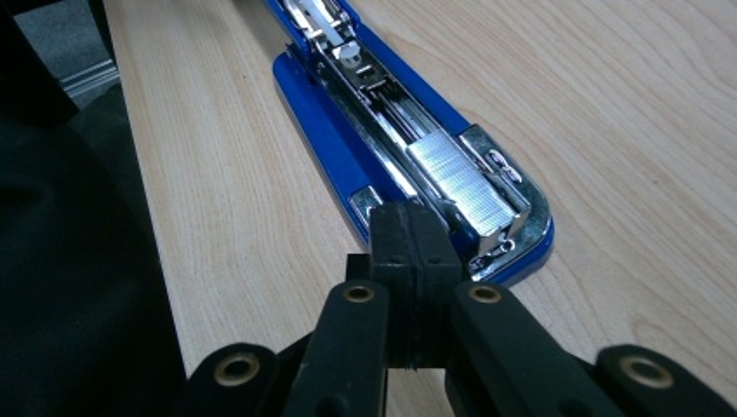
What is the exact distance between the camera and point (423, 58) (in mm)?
172

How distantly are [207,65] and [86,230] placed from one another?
0.095m

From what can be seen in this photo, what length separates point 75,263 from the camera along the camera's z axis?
0.502ft

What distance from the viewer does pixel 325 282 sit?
0.130 m

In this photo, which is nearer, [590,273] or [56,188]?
[590,273]

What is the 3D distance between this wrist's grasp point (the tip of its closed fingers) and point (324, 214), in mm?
39

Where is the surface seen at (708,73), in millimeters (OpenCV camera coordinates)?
(136, -53, 150)

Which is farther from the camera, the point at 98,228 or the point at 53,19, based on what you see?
the point at 53,19

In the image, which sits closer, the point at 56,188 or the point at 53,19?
the point at 56,188

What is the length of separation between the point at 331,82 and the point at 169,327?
0.124m

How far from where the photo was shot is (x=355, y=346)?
0.186 ft

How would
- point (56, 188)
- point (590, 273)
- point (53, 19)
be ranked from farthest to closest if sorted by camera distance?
point (53, 19) → point (56, 188) → point (590, 273)

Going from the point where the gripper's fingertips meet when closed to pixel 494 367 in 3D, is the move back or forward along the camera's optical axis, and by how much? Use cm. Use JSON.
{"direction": "back", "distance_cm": 5.8}

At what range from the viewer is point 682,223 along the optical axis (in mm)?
125

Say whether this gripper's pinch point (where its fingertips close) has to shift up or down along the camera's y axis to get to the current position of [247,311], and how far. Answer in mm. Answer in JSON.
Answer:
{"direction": "down", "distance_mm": 29}

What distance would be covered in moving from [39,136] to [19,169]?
5.0 centimetres

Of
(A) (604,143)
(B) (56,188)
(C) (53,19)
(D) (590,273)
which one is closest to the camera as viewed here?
(D) (590,273)

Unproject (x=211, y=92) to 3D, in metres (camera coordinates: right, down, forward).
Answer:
(-0.074, -0.055, 0.179)

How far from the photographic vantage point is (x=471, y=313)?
6.5cm

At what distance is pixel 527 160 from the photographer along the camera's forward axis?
0.142m

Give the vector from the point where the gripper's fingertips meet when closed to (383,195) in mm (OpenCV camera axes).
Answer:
(-4, -11, 17)

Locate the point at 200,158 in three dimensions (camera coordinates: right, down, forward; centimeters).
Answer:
(-7.2, -2.1, 16.2)

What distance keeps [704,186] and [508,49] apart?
92 mm

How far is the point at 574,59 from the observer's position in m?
0.161

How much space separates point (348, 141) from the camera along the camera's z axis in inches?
5.49

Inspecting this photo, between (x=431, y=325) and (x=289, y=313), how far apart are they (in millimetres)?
65

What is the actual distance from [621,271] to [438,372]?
0.221 feet
